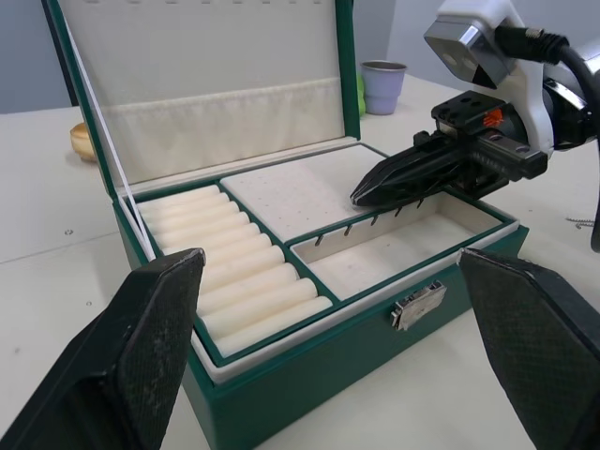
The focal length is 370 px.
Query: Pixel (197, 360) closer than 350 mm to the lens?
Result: Yes
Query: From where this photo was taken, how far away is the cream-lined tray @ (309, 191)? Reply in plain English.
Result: About 268 mm from the camera.
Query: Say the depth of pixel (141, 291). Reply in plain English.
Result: Roughly 71 mm from the viewpoint.
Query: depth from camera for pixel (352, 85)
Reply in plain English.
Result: It's about 340 mm away.
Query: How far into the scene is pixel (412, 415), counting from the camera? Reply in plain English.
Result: Close to 192 mm.
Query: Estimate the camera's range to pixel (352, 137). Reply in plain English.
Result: I'd estimate 359 mm.
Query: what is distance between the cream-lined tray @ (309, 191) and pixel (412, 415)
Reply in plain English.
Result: Somewhere around 155 mm.
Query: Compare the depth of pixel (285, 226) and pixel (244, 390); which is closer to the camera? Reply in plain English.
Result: It looks like pixel (244, 390) is nearer.
